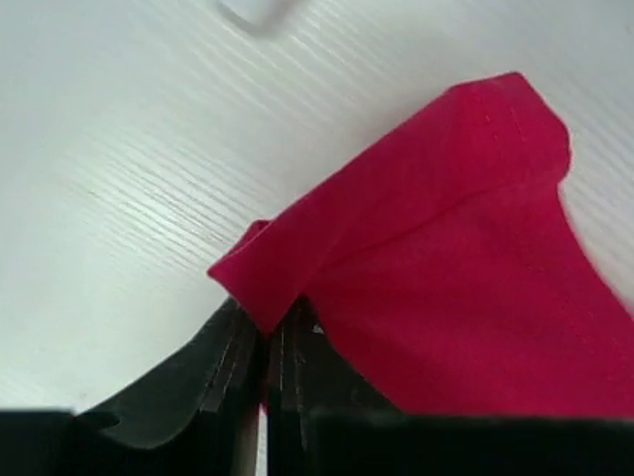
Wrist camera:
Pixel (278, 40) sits 0.207 metres from the camera.
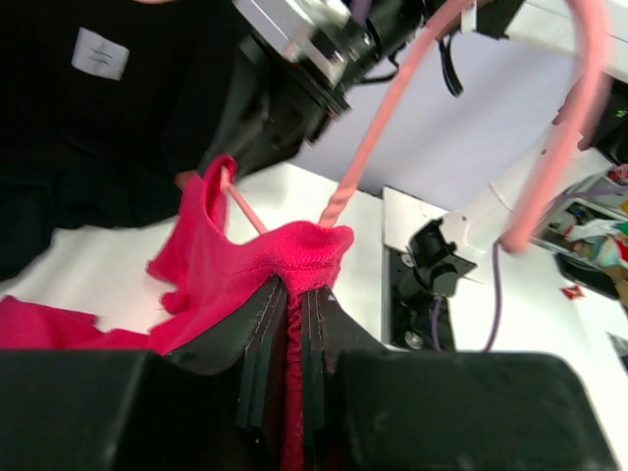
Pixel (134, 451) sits 0.033 metres from the camera.
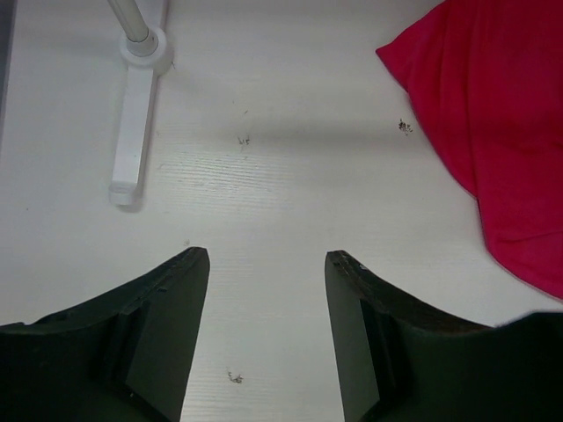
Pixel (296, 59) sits 0.427 metres from the camera.
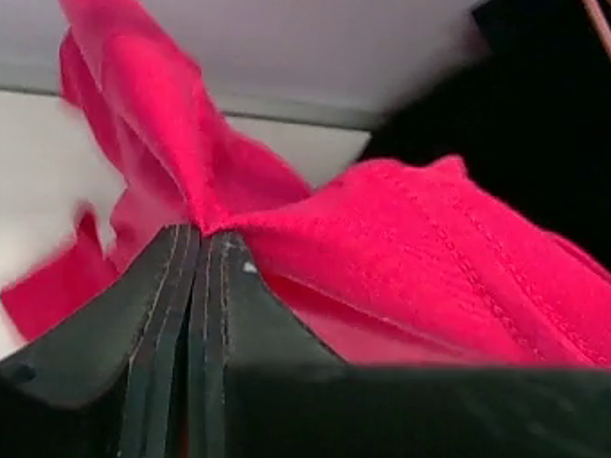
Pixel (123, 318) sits 0.092 metres from the camera.
